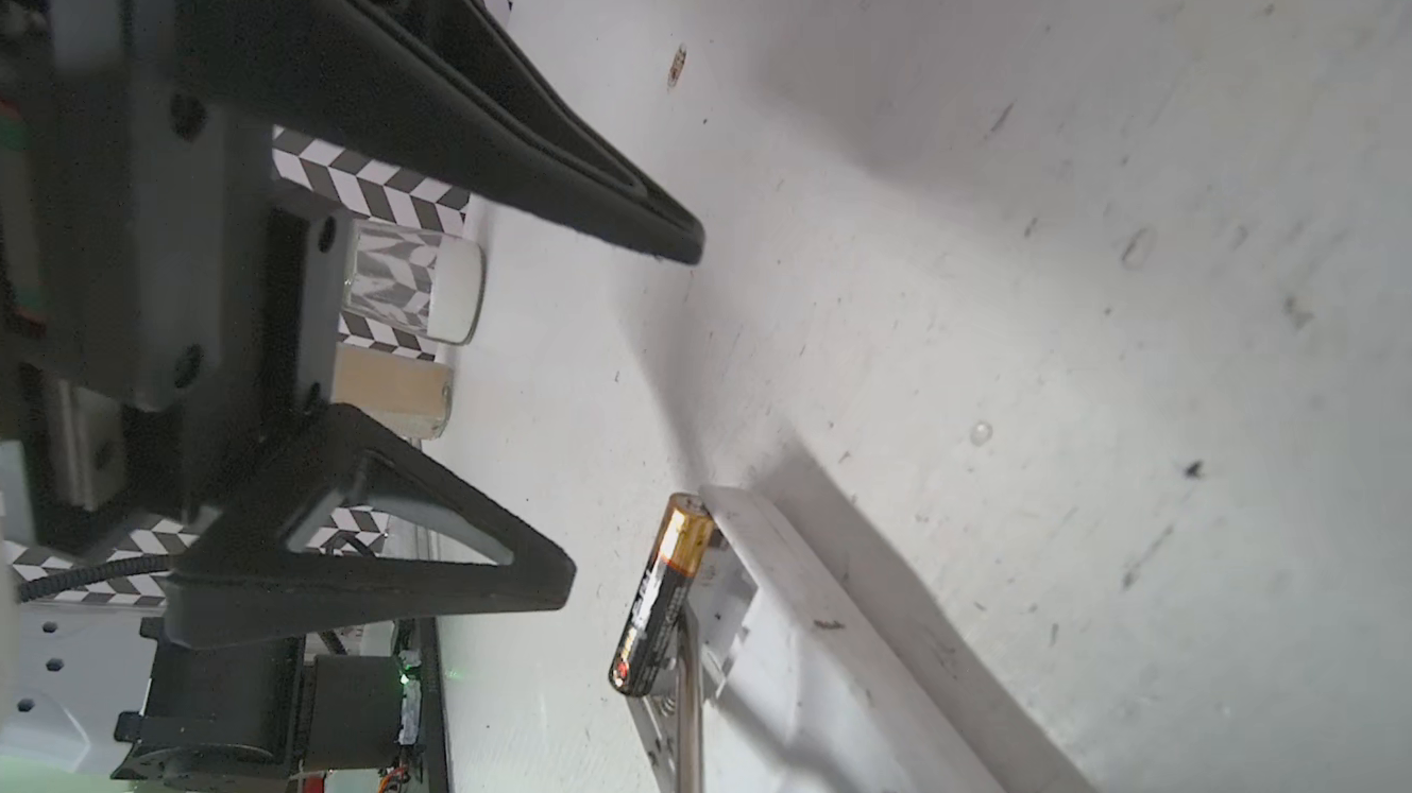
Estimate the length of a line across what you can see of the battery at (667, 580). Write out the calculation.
Physical size ≈ 4.9 cm
Edges: (625, 695), (698, 498)
Apparent size = sqrt((698 - 625)^2 + (695 - 498)^2) = 210 px
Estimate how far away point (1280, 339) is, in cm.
7.3
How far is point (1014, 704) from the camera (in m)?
0.094
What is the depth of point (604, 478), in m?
0.229
